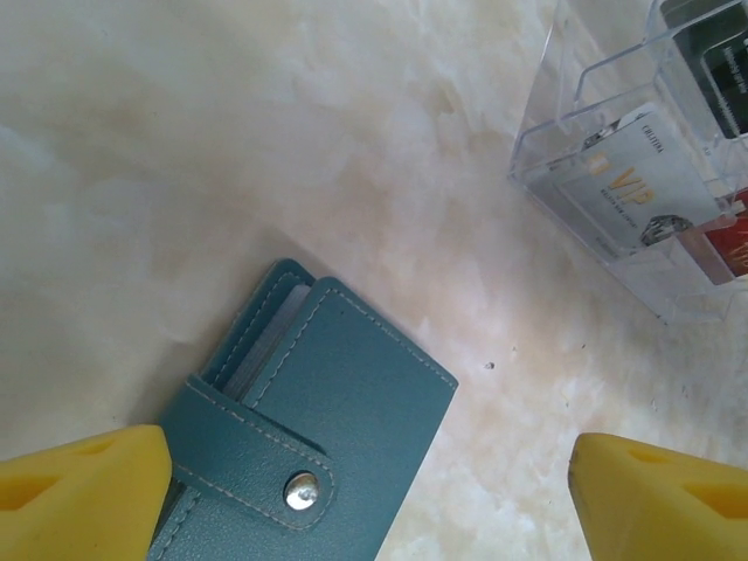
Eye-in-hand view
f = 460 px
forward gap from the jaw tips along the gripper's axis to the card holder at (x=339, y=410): 3.0 centimeters
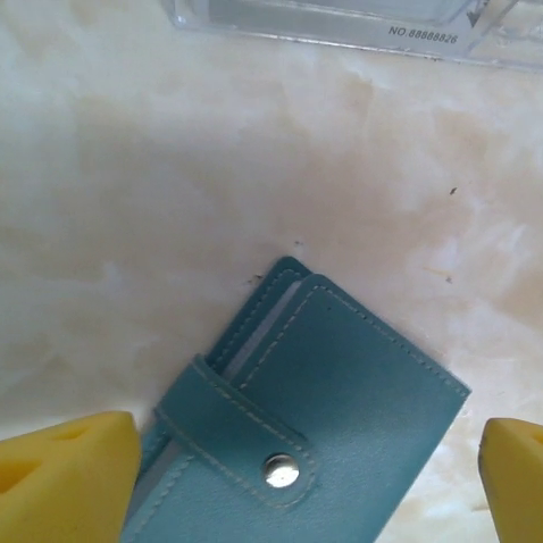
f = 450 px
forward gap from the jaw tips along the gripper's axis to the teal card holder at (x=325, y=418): 2.9 centimeters
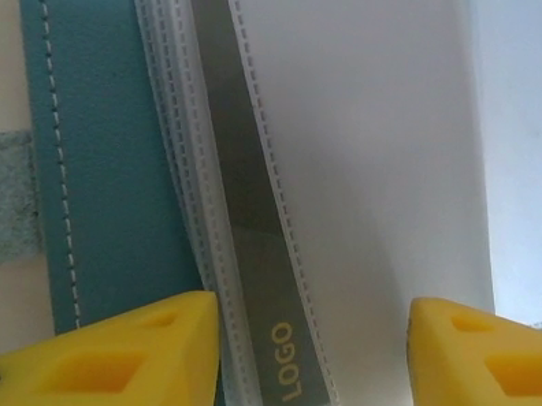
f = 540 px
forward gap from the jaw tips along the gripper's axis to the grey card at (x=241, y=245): 0.5 centimeters
